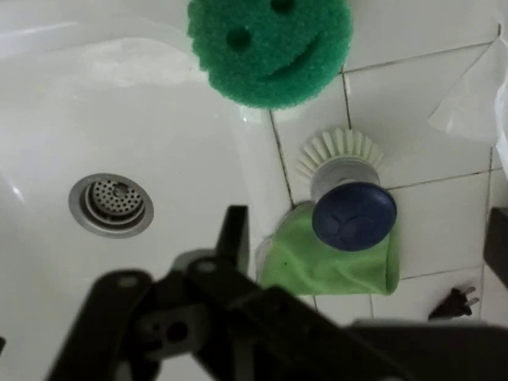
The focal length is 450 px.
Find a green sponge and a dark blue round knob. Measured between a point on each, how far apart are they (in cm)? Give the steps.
Green sponge: at (268, 6), depth ≈ 25.6 cm
Dark blue round knob: at (354, 212), depth ≈ 28.9 cm
Offset across the image ≈ 13.3 cm
Depth offset = 28.9 − 25.6 = 3.3 cm
Distance = √(offset across the image² + depth offset²) = √(13.3² + 3.3²) = 13.7 cm
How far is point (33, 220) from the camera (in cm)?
61.4
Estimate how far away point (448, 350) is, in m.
0.09
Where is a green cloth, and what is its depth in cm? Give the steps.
Pixel: (314, 269)
Edges: (271, 240), (398, 273)
Apparent size = √((398 − 271)² + (273 − 240)²) = 131 px
Physical size ≈ 11.9 cm
Depth = focal length × physical size / apparent size = 450 × 11.9 / 131 = 40.9 cm
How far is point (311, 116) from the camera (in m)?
0.34
